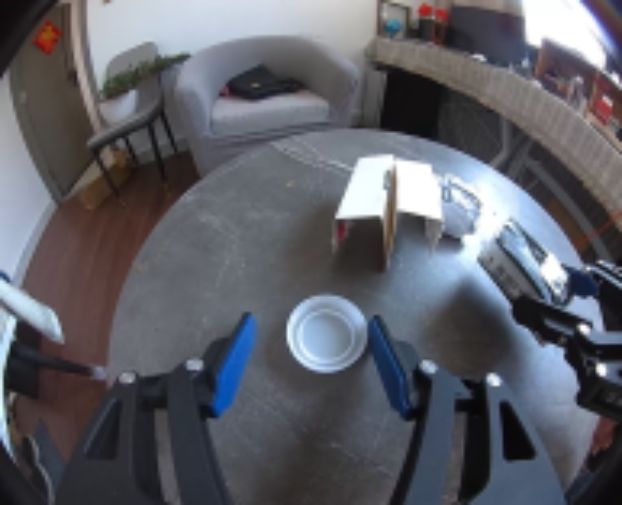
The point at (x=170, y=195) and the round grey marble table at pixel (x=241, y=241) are 110.5 cm apart.
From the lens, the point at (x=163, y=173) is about 96.3 cm away.
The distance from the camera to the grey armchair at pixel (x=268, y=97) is 85.2 cm.
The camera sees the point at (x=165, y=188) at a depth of 101.9 cm.
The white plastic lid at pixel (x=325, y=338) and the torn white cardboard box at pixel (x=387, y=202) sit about 8.1 cm from each other.
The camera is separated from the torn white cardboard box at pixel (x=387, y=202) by 12.6 cm.
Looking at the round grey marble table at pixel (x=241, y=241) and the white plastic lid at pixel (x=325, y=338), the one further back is the round grey marble table.
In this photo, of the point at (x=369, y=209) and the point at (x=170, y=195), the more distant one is the point at (x=170, y=195).
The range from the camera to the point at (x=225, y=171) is 21.4 cm.
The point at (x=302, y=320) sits 12.1 cm from the camera.
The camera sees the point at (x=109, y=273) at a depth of 73.5 cm.
